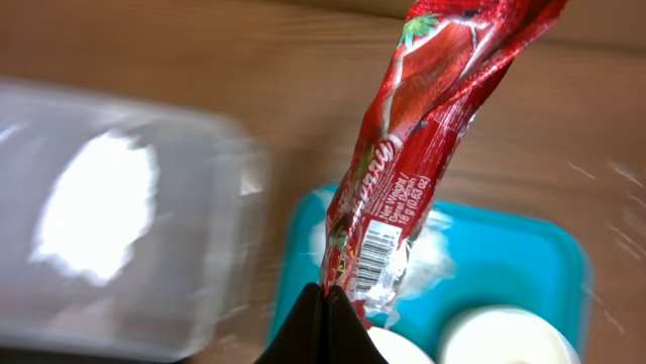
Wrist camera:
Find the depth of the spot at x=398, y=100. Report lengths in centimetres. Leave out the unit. 9.4
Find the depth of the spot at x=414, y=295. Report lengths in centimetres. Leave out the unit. 34.3
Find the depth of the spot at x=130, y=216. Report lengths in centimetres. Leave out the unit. 34.7
